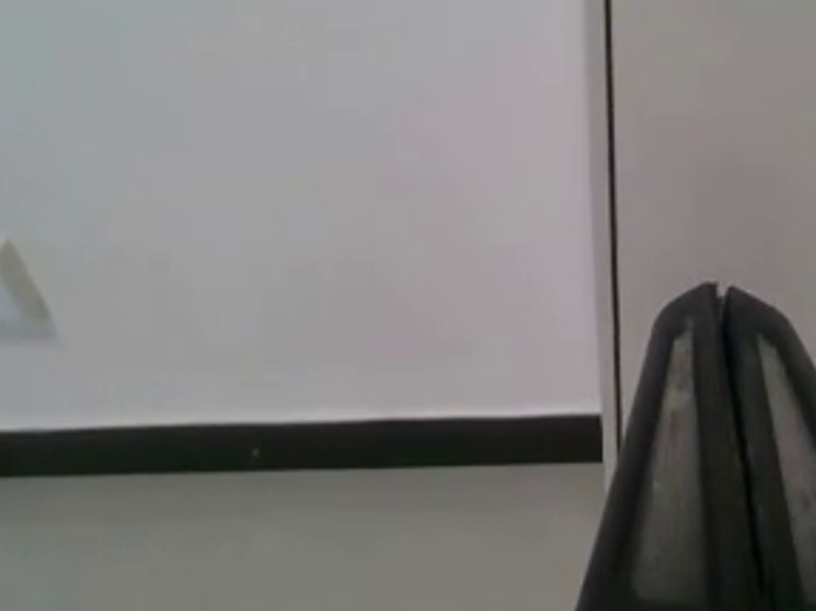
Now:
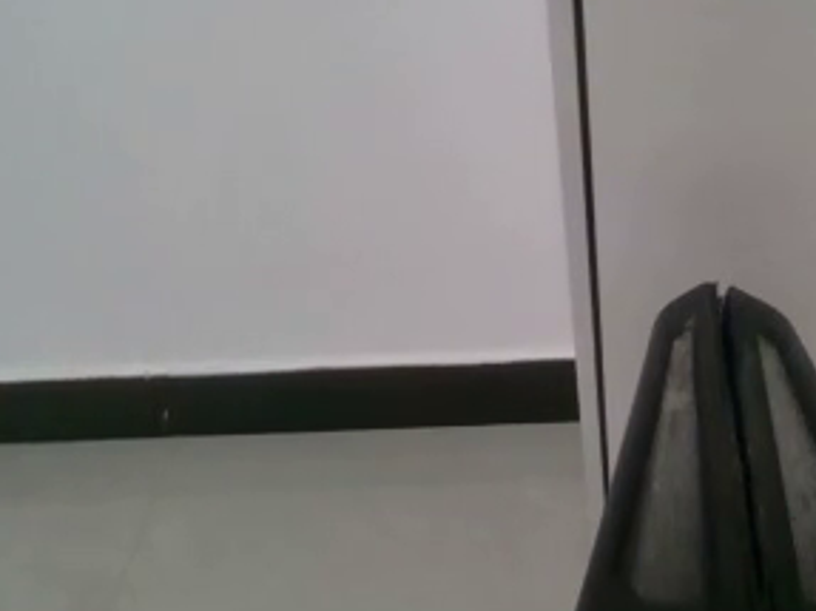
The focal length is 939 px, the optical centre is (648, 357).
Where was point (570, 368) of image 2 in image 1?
[593, 419]
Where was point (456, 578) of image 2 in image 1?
[497, 592]
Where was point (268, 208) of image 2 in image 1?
[354, 298]
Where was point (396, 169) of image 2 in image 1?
[457, 270]
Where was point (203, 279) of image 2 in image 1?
[297, 350]
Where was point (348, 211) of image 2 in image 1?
[417, 301]
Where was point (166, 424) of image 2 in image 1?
[257, 461]
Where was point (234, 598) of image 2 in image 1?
[320, 606]
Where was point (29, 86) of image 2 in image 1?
[176, 209]
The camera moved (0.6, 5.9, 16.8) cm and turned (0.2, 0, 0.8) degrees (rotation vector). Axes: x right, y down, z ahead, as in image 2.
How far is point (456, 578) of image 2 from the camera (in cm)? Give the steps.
In image 1: (497, 592)
Lens distortion: small
Corrected for the turn = (497, 592) rotated by (-0.2, 0, -0.8) degrees = (500, 598)
Disparity in x = 500 - 456 = 44 px
Pixels from centre = 500 - 648 = -148 px
Depth = (focal length × move right - pixels from centre × move ahead) / disparity = (939 × 0.6 - (-148) × 16.8) / 44 = (563.4 - (-2486.4)) / 44 = 3049.8 / 44 = 69.3 cm
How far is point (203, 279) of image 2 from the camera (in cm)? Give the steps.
In image 1: (297, 350)
Lens distortion: small
Corrected for the turn = (297, 350) rotated by (-0.2, 0, -0.8) degrees = (297, 358)
Disparity in x = 297 - 203 = 94 px
Pixels from centre = 297 - 648 = -351 px
Depth = (focal length × move right - pixels from centre × move ahead) / disparity = (939 × 0.6 - (-351) × 16.8) / 94 = (563.4 - (-5896.8)) / 94 = 6460.2 / 94 = 68.7 cm
